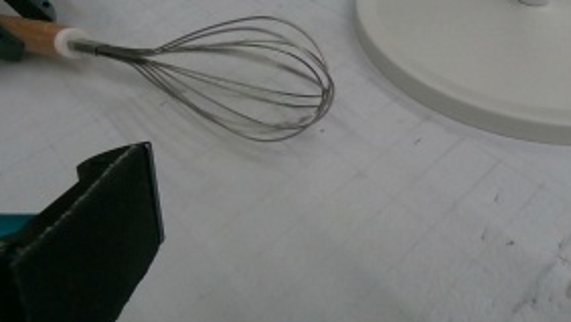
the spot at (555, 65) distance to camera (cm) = 20.4
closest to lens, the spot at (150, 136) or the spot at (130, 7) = spot at (150, 136)
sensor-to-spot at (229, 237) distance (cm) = 17.8
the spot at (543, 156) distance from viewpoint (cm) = 18.4
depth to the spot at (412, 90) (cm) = 21.5
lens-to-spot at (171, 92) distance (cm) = 23.9
